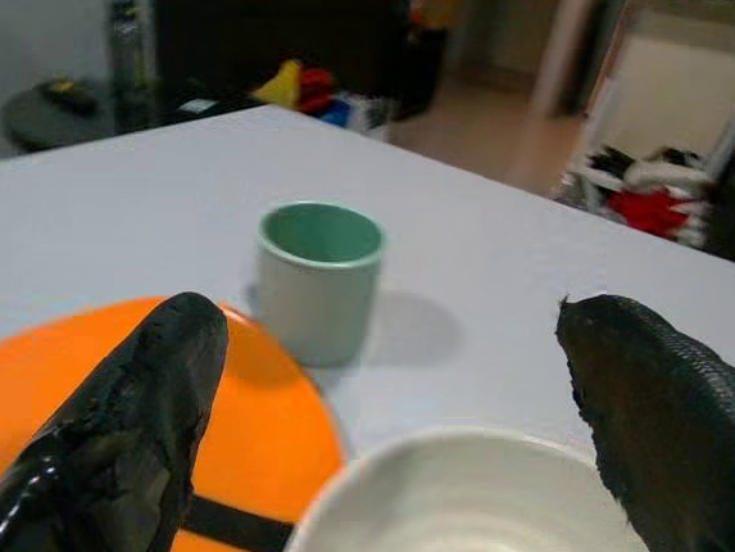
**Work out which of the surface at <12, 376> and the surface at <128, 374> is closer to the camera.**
the surface at <128, 374>

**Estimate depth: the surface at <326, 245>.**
35cm

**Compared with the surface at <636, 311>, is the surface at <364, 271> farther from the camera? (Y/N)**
Y

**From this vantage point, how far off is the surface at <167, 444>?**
7cm

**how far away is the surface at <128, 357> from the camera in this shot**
7cm

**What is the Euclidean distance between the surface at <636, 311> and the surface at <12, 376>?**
30cm

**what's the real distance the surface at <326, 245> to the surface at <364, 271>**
7cm

